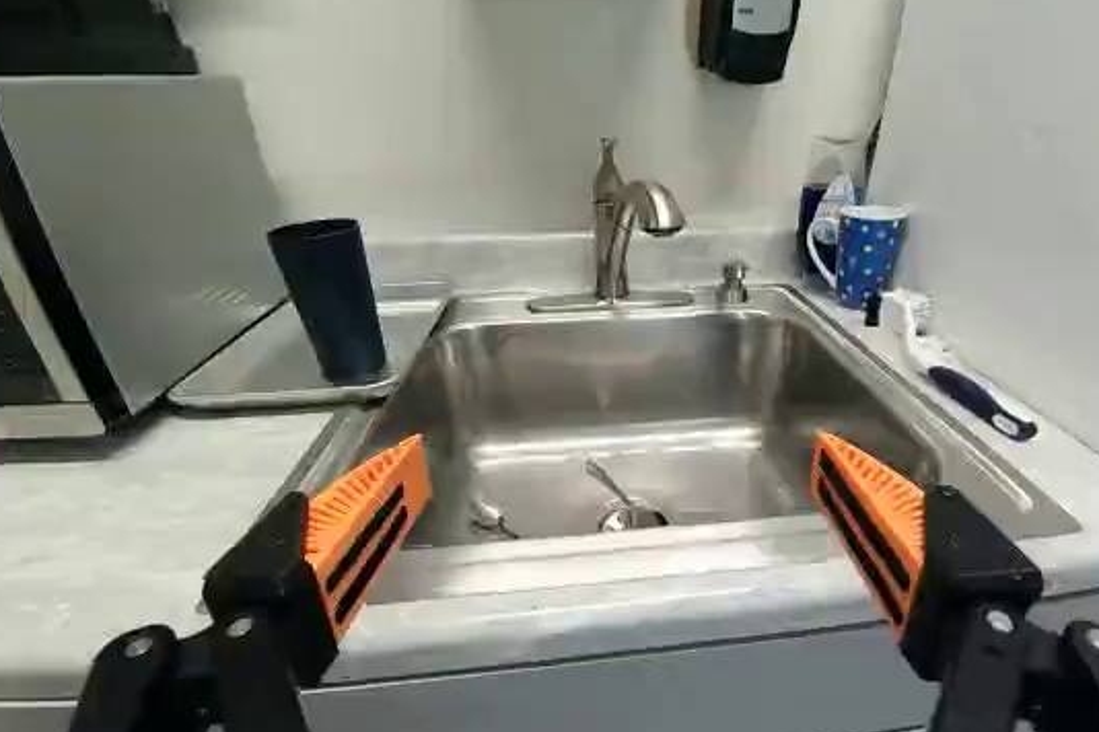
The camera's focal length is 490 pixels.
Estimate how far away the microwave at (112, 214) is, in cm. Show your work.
True span: about 31.7 cm
Edges: (112, 77), (112, 428)
Span in the image = 428 - 77 = 351 px
Distance = focal length * true span / span in the image = 490 * 31.7 / 351 = 44.3 cm
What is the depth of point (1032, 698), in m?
0.102
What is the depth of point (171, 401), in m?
0.506
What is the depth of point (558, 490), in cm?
69.6
